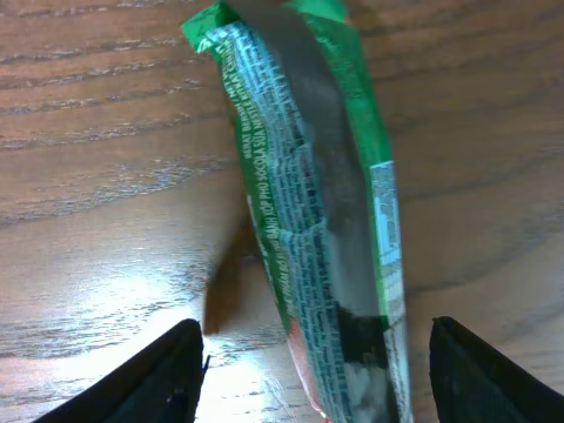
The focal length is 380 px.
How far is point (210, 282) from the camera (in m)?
0.101
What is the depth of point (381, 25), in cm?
9.1
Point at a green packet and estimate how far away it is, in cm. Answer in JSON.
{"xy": [313, 146], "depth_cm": 6.5}
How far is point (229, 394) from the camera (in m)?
0.107
